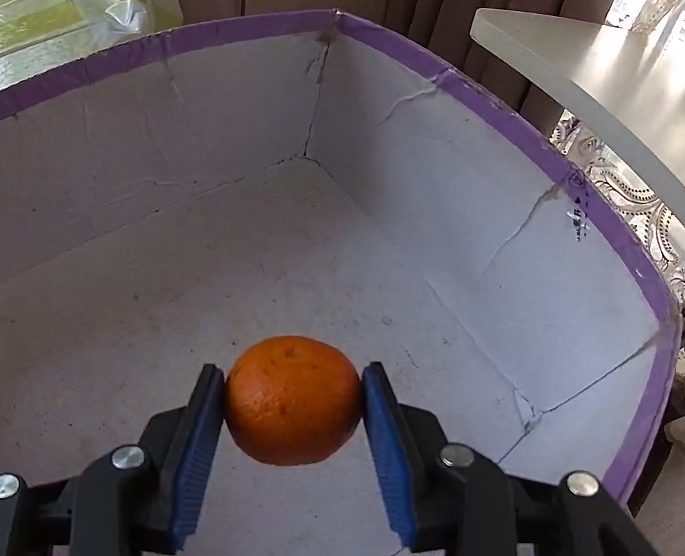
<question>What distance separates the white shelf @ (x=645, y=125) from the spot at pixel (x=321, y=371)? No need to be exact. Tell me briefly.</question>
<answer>They're about 25 cm apart.</answer>
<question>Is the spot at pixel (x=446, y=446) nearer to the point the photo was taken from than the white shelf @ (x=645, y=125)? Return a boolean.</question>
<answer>true</answer>
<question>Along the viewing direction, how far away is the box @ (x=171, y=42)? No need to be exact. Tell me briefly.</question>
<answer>17 cm from the camera.</answer>
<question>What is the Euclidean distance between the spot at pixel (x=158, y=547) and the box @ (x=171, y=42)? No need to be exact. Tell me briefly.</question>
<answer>I'd say 20 cm.</answer>
